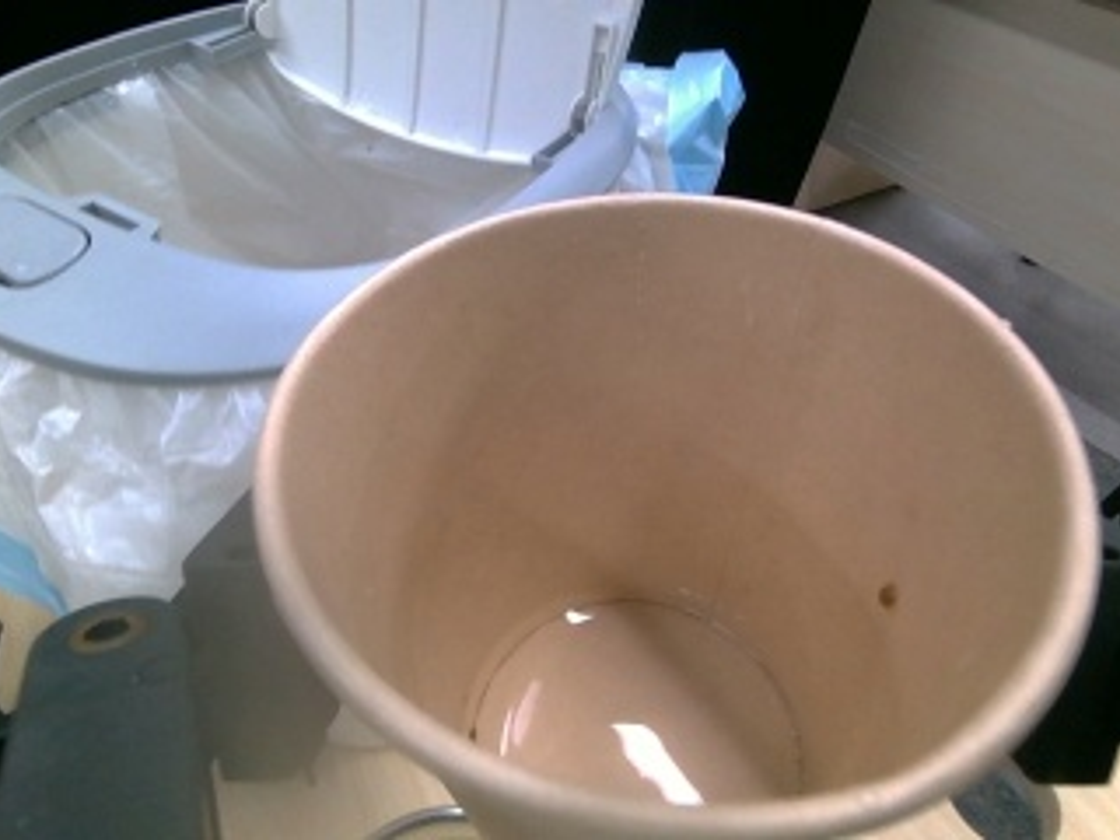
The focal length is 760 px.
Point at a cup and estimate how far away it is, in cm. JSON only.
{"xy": [680, 526], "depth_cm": 13.5}
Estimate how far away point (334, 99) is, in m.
0.293
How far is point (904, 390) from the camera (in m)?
0.087
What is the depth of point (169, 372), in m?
0.154
